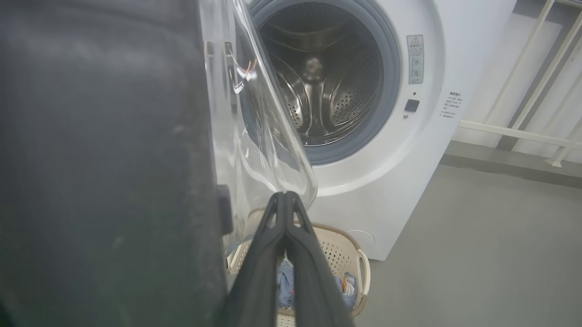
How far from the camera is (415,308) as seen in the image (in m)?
0.540

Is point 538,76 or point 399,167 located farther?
point 538,76

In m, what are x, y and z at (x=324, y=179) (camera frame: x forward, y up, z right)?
(0.526, -0.047, 0.078)

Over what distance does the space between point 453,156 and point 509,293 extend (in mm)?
822

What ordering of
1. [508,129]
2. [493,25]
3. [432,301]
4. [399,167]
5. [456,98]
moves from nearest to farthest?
[493,25] < [456,98] < [399,167] < [432,301] < [508,129]

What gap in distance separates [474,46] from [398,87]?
4.99 inches

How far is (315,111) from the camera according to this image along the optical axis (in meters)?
0.703

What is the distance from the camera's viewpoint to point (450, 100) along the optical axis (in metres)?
0.396

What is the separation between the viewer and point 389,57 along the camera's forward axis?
383 mm

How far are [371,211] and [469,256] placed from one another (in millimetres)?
448

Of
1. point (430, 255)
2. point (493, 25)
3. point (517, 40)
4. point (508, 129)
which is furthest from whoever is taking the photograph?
point (508, 129)

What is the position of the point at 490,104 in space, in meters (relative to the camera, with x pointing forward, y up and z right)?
(1.188, 0.298, 1.084)

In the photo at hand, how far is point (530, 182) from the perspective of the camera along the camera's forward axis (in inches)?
47.11

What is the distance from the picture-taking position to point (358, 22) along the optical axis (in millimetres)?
369

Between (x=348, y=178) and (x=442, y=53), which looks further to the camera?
(x=348, y=178)

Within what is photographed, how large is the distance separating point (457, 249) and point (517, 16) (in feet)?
3.667

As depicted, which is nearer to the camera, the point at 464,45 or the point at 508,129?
the point at 464,45

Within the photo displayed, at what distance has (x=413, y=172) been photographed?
0.476 meters

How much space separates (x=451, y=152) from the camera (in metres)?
1.267

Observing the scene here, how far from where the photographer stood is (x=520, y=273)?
2.167 ft

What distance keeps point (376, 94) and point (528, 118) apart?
4.876 ft

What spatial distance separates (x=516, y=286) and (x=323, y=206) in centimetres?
63.0

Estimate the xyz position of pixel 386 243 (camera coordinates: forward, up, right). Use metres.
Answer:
(0.592, -0.222, 0.252)
